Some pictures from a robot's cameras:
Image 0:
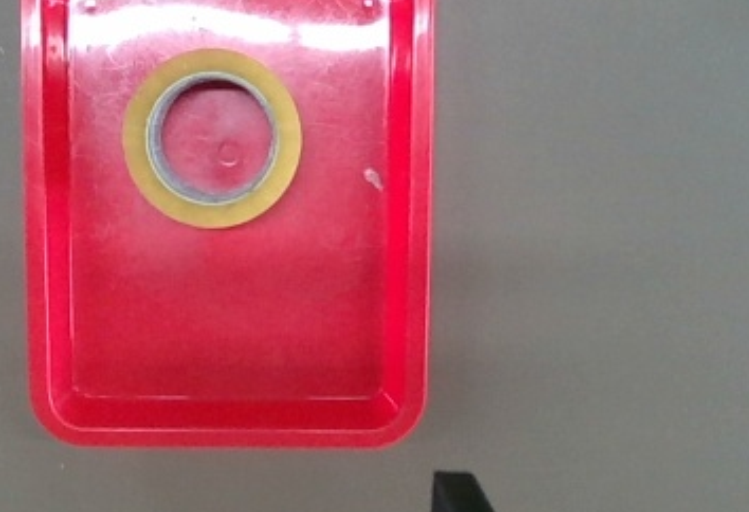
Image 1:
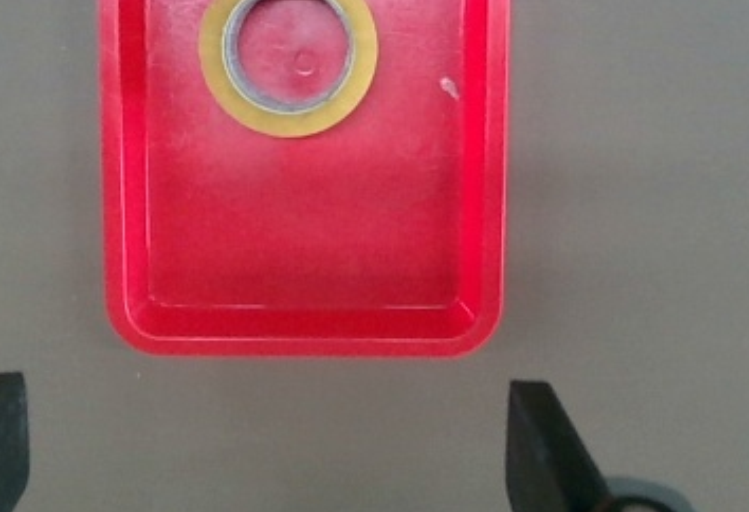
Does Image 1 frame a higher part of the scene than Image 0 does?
no
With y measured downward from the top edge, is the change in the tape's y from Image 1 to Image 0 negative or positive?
positive
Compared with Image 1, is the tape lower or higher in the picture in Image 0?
lower
